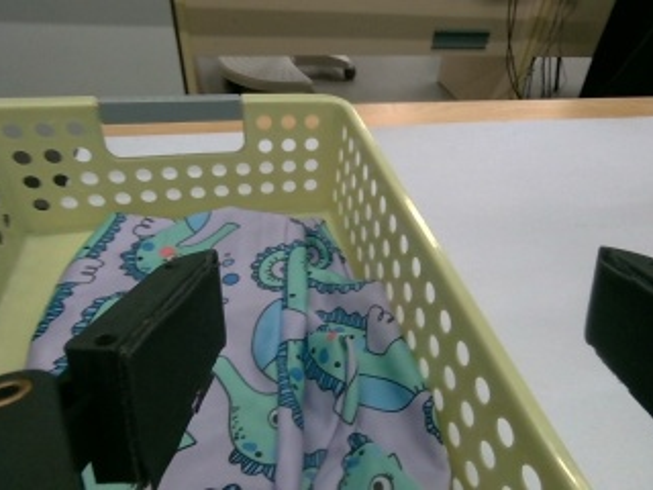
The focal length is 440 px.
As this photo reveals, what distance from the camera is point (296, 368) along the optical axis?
0.194 meters

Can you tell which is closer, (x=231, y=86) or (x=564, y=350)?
(x=564, y=350)

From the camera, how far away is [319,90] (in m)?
1.929

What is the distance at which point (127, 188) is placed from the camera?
28.3cm

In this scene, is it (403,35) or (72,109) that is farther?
(403,35)

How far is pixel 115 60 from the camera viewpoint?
1.246 m

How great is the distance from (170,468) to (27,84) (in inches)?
54.95

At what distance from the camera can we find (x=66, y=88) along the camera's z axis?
1.259 metres

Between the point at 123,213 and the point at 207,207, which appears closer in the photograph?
the point at 123,213

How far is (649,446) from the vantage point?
20.3cm

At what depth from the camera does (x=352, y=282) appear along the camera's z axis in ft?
0.753

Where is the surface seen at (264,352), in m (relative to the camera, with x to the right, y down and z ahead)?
(-0.027, 0.048, 0.200)

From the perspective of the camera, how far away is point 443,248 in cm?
30.5

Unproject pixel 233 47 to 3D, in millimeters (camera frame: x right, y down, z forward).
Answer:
(-275, -588, 1339)

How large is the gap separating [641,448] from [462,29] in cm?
151.2

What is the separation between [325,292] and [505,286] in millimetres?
123

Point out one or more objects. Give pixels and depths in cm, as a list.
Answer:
- cloth (333,358): 18.9 cm
- grey strip (168,111): 26.3 cm

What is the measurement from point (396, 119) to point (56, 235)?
0.352 metres
